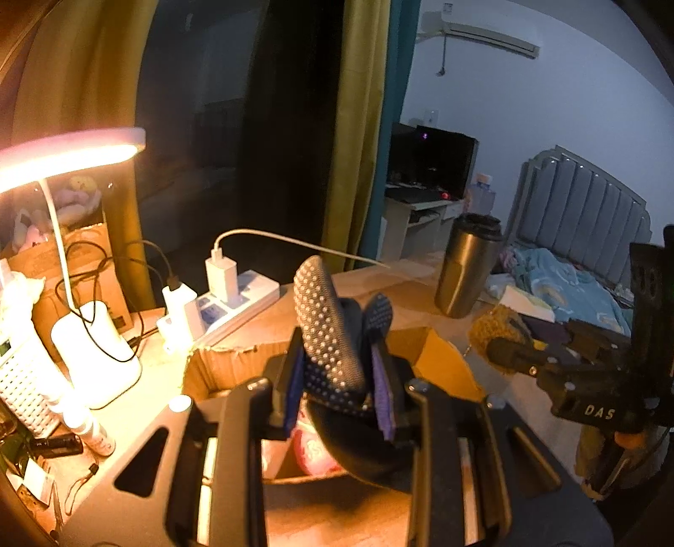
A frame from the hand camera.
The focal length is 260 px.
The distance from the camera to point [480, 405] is 7 cm.
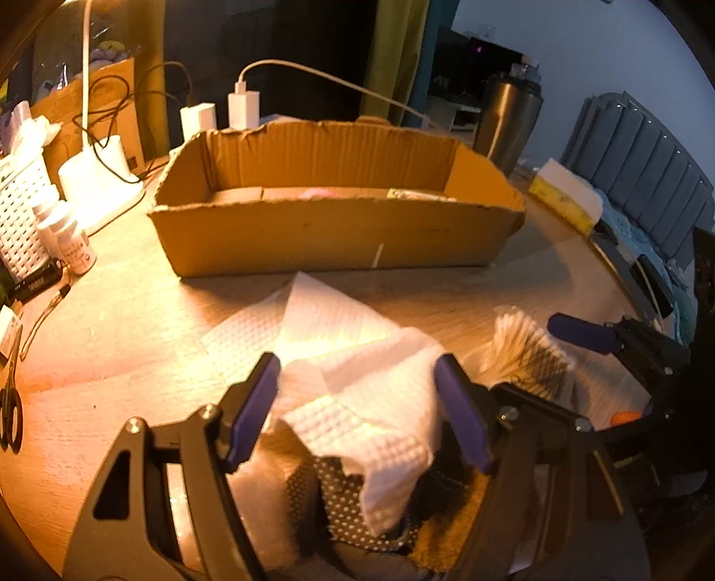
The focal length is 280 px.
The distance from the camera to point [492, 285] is 21 cm.
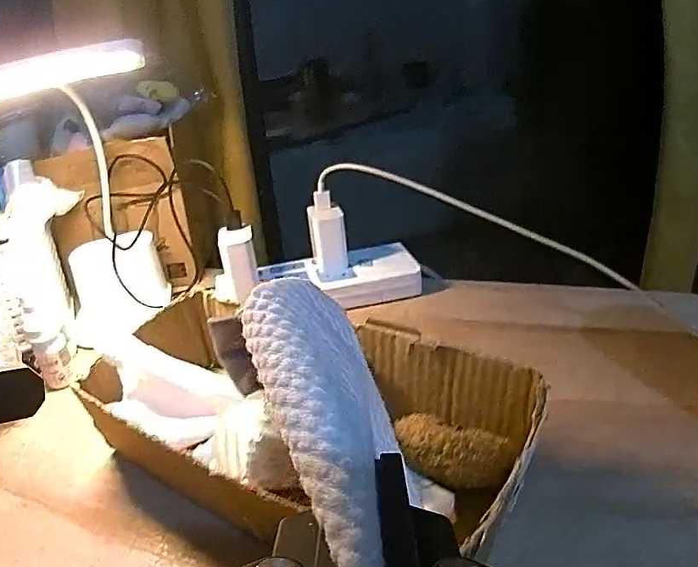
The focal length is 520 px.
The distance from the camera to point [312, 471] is 9 cm.
